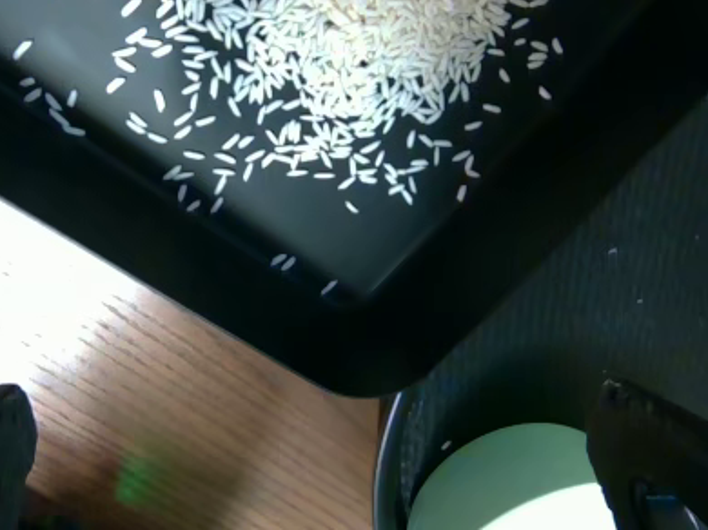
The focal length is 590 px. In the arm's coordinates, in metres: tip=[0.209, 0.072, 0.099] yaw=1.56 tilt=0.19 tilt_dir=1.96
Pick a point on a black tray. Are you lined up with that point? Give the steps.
Black tray: at (427, 258)
Where the gripper would land: (255, 184)
Error right in the image ≈ 0.061 m
Error up in the image ≈ -0.029 m
Image right, in the arm's axes = (cos(yaw), sin(yaw)) = (cos(1.56), sin(1.56)) = (0.011, 1.000)
Image up, in the arm's axes = (-sin(yaw), cos(yaw)) = (-1.000, 0.011)
Move = error right * image right + error up * image up = 0.061 * (0.011, 1.000) + (-0.029) * (-1.000, 0.011) = (0.030, 0.061) m
New position = tip + move = (0.209, 0.072) + (0.030, 0.061) = (0.239, 0.133) m
Length of the move = sqrt(0.030^2 + 0.061^2) = 0.068 m
Lined up (within 0.02 m)? 0.068 >= 0.02, so no
